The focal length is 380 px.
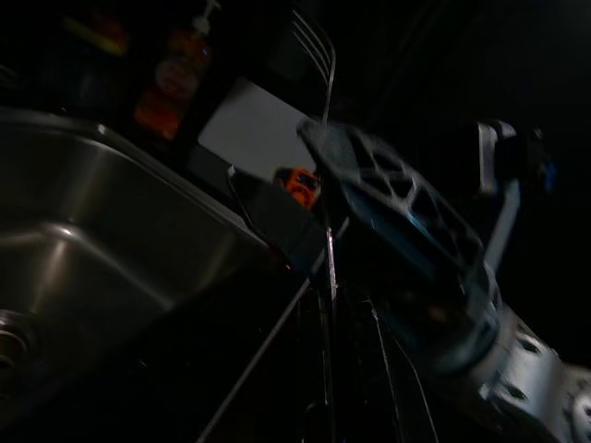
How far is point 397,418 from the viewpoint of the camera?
6.5 cm

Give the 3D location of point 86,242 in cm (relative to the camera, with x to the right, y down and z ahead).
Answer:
(-33.3, 3.1, 57.7)

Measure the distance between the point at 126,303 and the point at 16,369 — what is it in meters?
0.162

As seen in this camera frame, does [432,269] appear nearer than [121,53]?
Yes

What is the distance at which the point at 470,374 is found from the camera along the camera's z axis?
0.165m

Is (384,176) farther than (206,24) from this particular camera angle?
No

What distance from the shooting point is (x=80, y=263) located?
22.19 inches

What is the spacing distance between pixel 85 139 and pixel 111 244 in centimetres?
16.3

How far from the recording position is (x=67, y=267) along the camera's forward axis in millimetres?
549

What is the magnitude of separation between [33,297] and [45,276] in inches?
1.42

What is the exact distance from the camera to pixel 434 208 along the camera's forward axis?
0.399 feet

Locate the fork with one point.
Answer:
(318, 55)

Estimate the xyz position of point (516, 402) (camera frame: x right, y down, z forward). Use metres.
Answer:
(0.098, 0.082, 0.170)

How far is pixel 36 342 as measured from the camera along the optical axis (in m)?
0.452

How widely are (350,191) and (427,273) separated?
0.121 feet

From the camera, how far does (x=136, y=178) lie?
0.564 metres

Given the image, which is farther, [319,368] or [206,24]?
[206,24]

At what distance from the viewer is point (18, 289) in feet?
1.603
